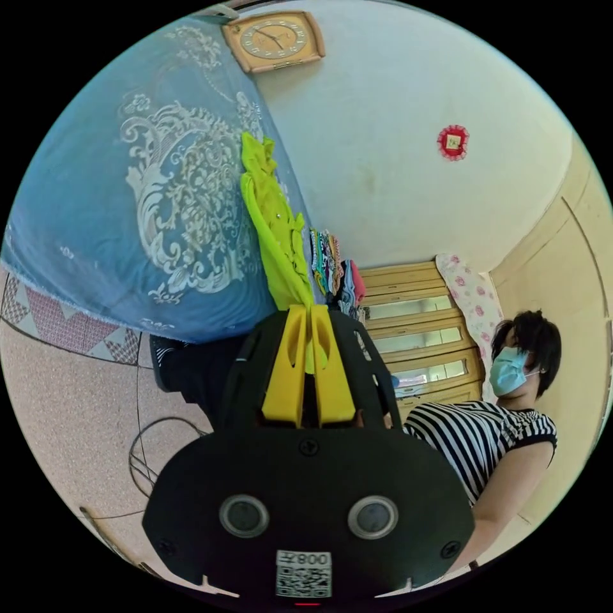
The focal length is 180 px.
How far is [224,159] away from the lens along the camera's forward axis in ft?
0.94

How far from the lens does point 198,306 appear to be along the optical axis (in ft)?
0.87

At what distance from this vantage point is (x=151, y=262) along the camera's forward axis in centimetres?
15.8

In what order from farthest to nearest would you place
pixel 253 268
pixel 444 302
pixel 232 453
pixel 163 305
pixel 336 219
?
pixel 444 302 > pixel 336 219 > pixel 253 268 > pixel 163 305 > pixel 232 453

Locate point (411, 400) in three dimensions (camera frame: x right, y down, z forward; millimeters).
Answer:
(1022, 882, 1499)

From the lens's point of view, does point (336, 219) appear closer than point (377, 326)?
Yes

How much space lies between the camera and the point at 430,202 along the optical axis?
42.58 inches

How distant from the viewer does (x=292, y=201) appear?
0.83m

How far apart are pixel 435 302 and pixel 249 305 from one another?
2016 millimetres

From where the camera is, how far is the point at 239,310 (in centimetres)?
34.1

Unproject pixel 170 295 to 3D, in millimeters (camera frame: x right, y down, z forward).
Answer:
(-194, -22, 207)

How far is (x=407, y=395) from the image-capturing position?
152.4 cm

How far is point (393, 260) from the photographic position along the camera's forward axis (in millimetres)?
1904

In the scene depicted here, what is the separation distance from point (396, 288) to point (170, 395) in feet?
6.87

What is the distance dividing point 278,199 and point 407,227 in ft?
4.34

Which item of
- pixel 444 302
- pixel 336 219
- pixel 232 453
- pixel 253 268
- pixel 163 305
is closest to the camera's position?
pixel 232 453

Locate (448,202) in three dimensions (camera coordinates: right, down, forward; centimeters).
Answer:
(114.5, -90.1, 104.0)

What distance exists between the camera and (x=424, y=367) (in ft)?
5.13

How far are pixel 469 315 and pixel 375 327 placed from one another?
42.83 inches

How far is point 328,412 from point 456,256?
8.311ft

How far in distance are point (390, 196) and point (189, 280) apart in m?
1.42

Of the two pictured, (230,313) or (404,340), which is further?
(404,340)

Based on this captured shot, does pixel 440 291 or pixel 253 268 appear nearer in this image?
pixel 253 268
